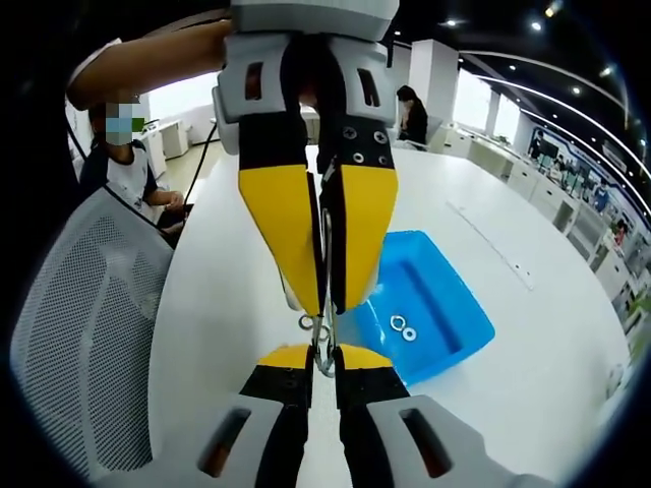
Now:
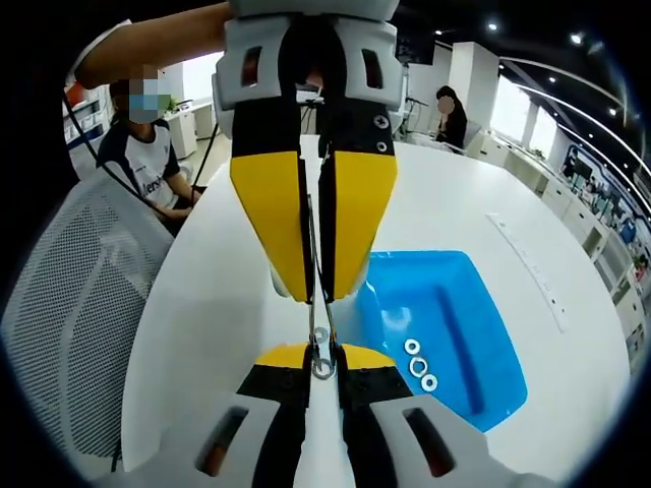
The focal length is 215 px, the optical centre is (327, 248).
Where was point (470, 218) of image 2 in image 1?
[431, 207]
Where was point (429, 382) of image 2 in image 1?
[409, 334]
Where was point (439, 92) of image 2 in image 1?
[399, 91]
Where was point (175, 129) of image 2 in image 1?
[148, 150]
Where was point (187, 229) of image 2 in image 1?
[185, 242]
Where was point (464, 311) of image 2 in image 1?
[430, 279]
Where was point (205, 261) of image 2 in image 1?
[208, 267]
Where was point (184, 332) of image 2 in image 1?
[200, 327]
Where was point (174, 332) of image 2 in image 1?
[191, 329]
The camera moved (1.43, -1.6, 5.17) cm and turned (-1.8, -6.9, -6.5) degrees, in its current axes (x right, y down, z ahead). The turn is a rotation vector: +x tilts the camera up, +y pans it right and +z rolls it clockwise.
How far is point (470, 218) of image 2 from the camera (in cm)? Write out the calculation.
Match in image 1: (431, 207)
Lens distortion: too large to triangulate
Depth ≈ 34.7 cm
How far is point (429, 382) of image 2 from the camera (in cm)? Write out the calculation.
Match in image 1: (409, 334)
Lens distortion: too large to triangulate
Depth ≈ 14.4 cm
